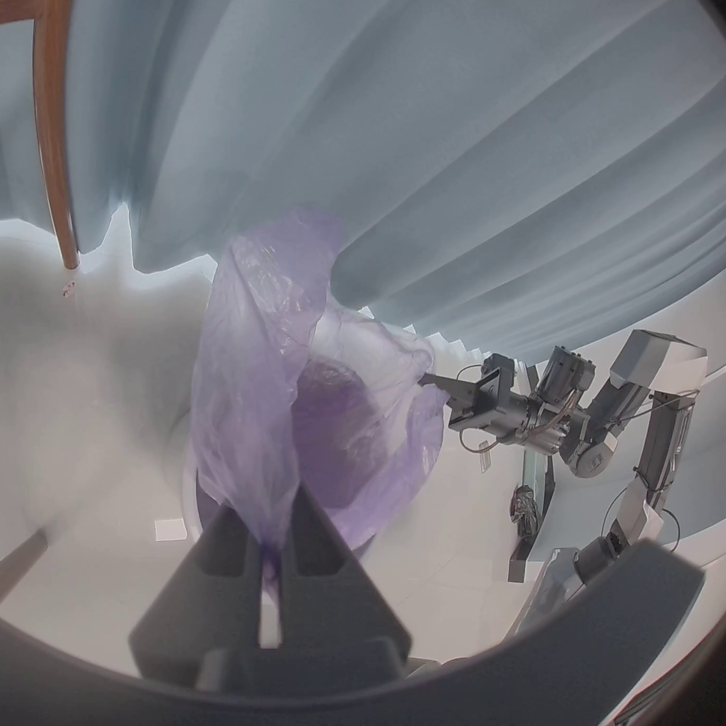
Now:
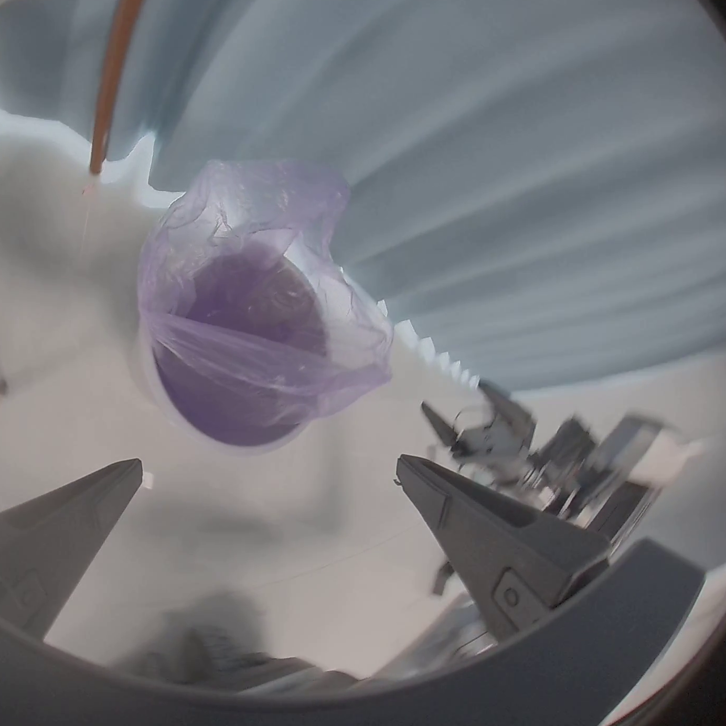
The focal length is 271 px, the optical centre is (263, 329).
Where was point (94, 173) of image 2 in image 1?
[71, 268]
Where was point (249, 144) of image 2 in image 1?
[242, 195]
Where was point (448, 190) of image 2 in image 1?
[482, 209]
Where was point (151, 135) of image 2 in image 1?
[124, 208]
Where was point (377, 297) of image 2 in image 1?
[404, 323]
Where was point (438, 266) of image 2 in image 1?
[469, 280]
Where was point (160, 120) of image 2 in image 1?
[130, 188]
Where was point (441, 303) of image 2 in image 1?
[472, 309]
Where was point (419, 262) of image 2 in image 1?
[447, 278]
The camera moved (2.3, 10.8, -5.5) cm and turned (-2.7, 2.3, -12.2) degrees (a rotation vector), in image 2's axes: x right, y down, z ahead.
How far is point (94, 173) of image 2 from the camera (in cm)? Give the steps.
Same point in image 1: (71, 268)
Lens distortion: too large to triangulate
Depth ≈ 42.3 cm
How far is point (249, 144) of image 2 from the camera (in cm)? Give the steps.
Same point in image 1: (242, 195)
Lens distortion: too large to triangulate
Depth ≈ 42.8 cm
